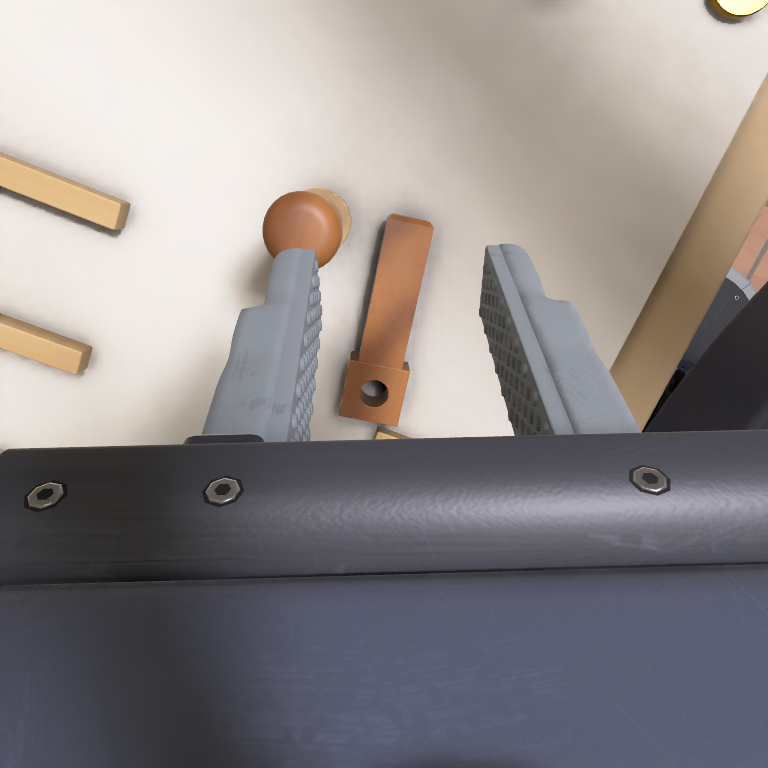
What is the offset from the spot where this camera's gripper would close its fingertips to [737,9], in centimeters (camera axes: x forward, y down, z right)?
(8.6, -12.4, 13.8)

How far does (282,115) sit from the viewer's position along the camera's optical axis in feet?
0.858

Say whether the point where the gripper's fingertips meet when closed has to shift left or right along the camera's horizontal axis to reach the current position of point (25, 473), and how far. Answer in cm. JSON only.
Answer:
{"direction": "left", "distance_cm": 4.8}

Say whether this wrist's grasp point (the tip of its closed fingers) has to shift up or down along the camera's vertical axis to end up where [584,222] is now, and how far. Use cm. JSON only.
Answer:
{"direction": "up", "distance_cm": 4.6}

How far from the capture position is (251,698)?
52mm

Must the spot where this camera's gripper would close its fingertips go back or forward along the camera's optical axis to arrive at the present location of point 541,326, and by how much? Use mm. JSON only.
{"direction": "back", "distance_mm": 39}

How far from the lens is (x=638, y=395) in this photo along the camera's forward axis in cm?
31.1

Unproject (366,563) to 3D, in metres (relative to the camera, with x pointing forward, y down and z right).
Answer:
(0.064, 0.019, -0.002)

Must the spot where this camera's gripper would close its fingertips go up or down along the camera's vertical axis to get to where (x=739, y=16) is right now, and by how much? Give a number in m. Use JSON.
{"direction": "up", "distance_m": 0.122}

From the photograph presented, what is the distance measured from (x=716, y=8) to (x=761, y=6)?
17mm

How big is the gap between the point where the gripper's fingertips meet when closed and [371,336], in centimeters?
11.4

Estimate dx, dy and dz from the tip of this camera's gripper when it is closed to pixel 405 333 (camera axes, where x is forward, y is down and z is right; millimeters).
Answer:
(113, 4, 5)

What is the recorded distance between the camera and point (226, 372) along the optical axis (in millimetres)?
113

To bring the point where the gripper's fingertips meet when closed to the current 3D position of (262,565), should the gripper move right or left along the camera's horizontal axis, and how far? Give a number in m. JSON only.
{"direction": "left", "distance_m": 0.017}

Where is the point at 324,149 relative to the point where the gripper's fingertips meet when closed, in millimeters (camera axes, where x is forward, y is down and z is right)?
(104, -74, -30)

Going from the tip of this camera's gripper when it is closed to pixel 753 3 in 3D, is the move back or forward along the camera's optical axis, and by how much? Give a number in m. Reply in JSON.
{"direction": "forward", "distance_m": 0.085}

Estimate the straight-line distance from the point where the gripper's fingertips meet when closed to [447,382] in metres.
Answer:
0.142

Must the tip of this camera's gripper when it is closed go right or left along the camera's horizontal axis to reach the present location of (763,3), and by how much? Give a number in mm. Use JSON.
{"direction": "right", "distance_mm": 148}
